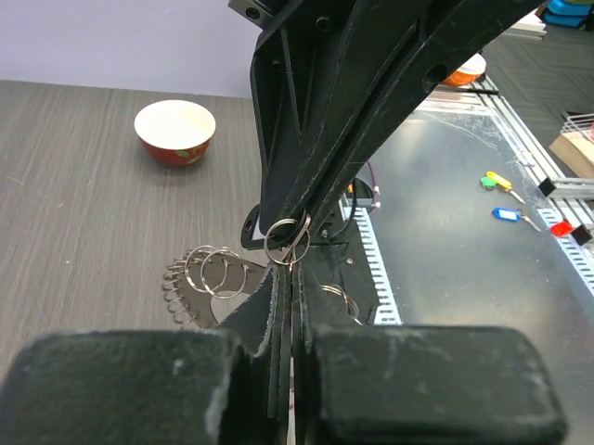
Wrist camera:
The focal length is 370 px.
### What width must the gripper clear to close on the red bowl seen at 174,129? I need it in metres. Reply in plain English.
To fit around the red bowl seen at 174,129, the fingers should spread 0.108 meters.

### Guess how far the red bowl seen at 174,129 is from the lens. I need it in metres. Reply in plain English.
The red bowl seen at 174,129 lies at roughly 0.575 meters from the camera.

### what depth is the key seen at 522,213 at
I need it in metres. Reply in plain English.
Relative to the camera, the key seen at 522,213 sits at a depth of 0.650 meters.

